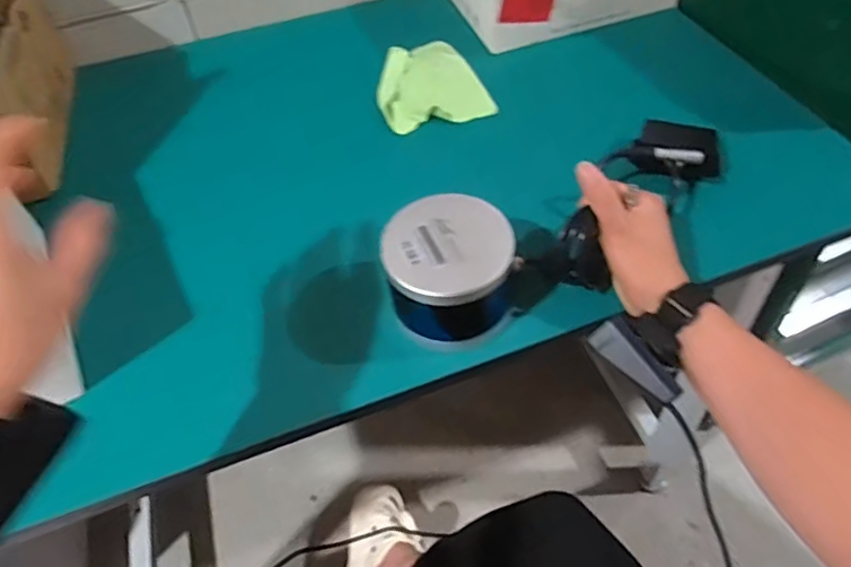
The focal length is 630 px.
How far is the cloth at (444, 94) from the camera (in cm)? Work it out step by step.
Edge pixels: (376, 102), (496, 102)
Real size: about 14.3 cm
Apparent size = 496 - 376 = 120 px
Distance = focal length * real size / apparent size = 630 * 14.3 / 120 = 75.1 cm
